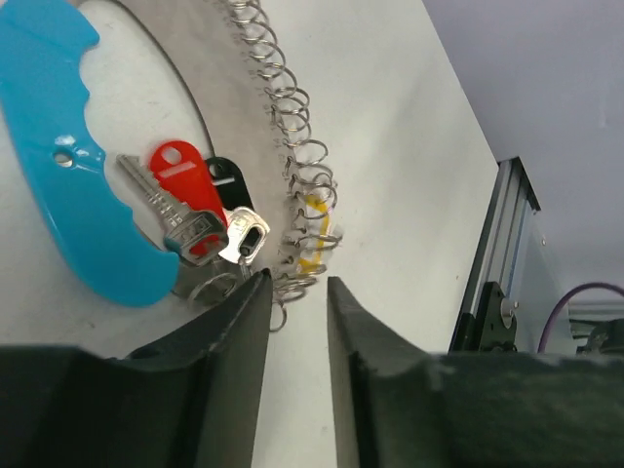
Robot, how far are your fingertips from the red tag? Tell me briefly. 6.9 cm away.
